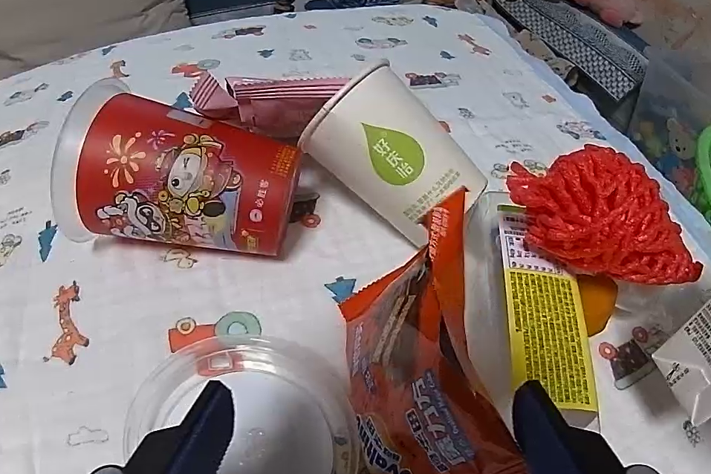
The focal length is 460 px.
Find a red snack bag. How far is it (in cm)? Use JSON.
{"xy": [437, 449], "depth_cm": 12.7}
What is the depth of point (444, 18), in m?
0.502
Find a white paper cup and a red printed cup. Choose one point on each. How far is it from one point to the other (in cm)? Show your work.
White paper cup: pixel (376, 137), depth: about 20.5 cm
Red printed cup: pixel (137, 166), depth: about 18.6 cm
Offset across the image: about 11.0 cm
Depth offset = 20.5 - 18.6 = 1.9 cm
Total distance = sqrt(offset across the image^2 + depth offset^2) = sqrt(11.0^2 + 1.9^2) = 11.2 cm
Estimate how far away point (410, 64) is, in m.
0.404
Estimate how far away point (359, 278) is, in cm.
23.6
